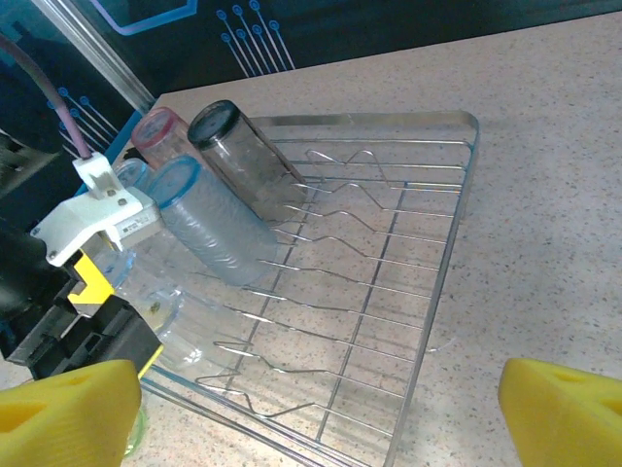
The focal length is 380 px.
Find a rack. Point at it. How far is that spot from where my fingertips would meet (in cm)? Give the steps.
Where the fingertips would meet: pixel (318, 378), depth: about 9.3 cm
Rack: pixel (318, 384), depth: about 36.7 cm
Forward = object depth - fingertip depth = 36.7 - 9.3 = 27.4 cm
Right of the fingertips: about 0.4 cm
Down from the fingertips: about 10.8 cm
Distance = sqrt(forward^2 + right^2 + down^2) = sqrt(27.4^2 + 0.4^2 + 10.8^2) = 29.5 cm
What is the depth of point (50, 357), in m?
0.23
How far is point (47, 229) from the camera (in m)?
0.26
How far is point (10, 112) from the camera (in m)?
0.70
